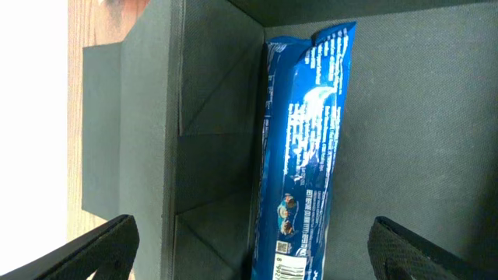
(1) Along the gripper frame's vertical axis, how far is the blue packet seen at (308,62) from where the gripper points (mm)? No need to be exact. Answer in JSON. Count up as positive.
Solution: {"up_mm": 51}
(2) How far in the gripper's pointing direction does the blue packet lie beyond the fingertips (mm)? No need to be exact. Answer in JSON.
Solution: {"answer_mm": 65}
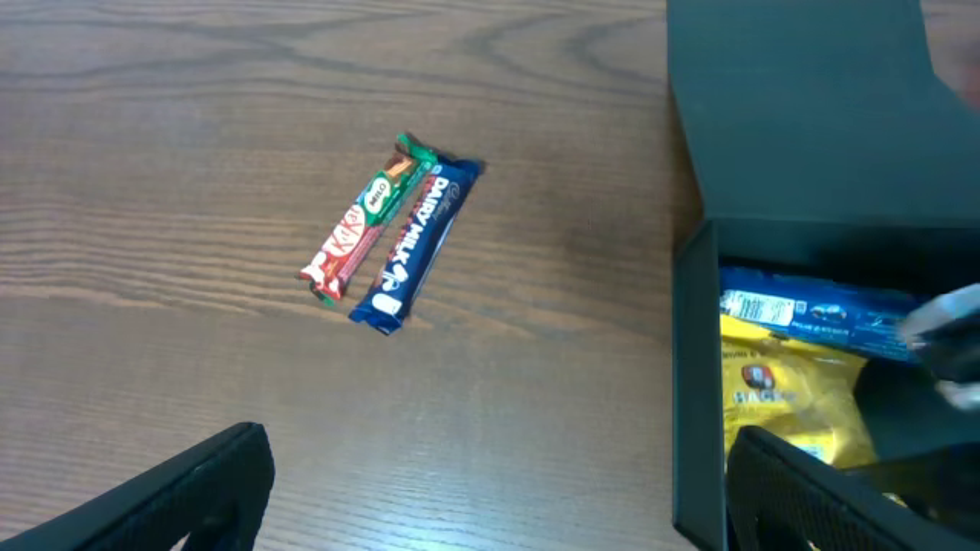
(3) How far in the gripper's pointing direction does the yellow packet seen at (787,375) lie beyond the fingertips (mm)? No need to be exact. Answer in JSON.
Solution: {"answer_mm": 162}
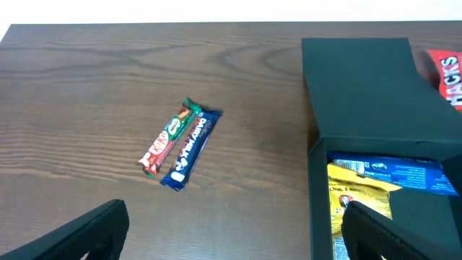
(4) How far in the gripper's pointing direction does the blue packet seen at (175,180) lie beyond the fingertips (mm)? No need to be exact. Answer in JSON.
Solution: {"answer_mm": 218}
